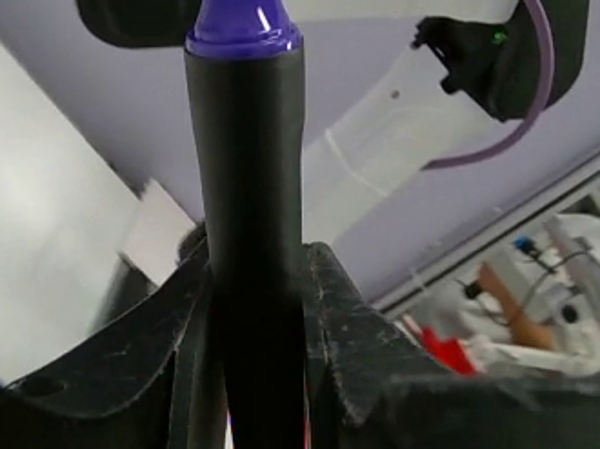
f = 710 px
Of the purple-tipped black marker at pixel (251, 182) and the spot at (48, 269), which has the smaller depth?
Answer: the purple-tipped black marker at pixel (251, 182)
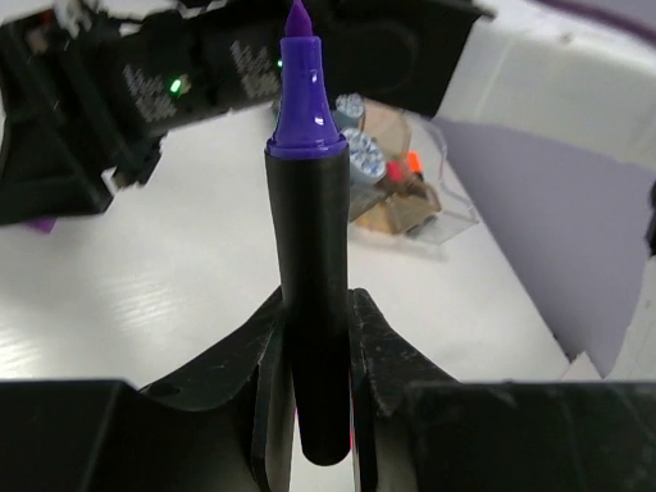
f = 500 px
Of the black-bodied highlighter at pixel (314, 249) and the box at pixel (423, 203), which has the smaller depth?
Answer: the black-bodied highlighter
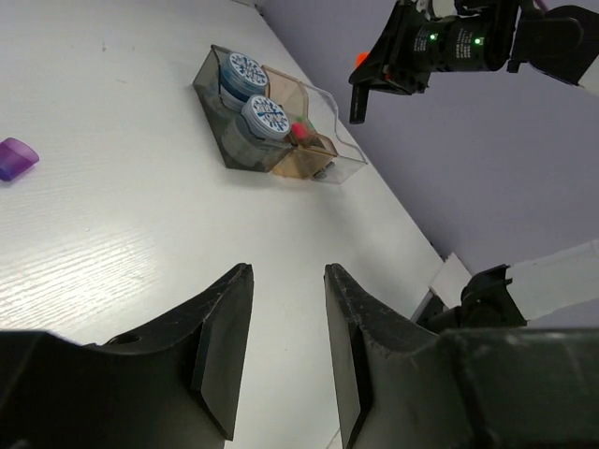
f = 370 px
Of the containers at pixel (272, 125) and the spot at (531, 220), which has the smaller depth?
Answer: the containers at pixel (272, 125)
